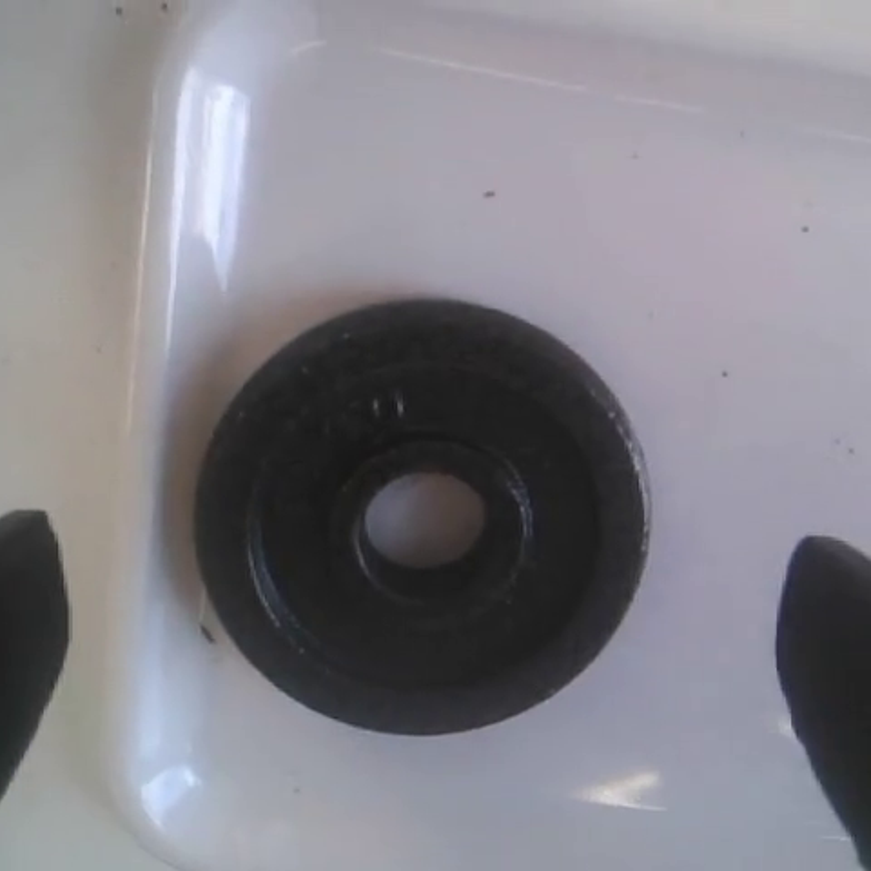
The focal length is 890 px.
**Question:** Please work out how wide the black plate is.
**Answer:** 3.6 inches

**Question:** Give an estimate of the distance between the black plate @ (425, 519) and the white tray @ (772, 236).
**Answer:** 3.6 inches

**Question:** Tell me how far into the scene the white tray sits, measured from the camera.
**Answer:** 7.2 inches

